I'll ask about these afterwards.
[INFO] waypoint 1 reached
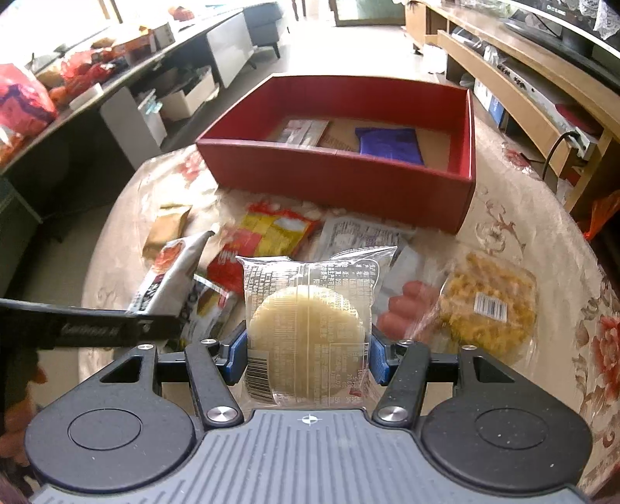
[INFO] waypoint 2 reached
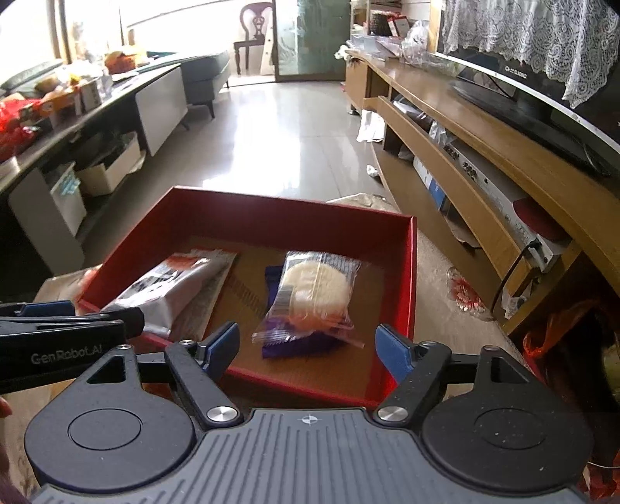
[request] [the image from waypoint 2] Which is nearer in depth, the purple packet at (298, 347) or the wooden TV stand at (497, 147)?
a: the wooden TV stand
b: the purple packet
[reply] b
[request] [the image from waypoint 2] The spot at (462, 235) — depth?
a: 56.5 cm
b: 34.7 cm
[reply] a
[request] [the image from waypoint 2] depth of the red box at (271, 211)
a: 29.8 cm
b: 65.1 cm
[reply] a
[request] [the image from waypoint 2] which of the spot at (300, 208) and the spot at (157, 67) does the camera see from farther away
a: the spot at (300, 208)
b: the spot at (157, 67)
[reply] b
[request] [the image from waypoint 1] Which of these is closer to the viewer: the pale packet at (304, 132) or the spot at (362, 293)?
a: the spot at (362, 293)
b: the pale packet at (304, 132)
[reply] a
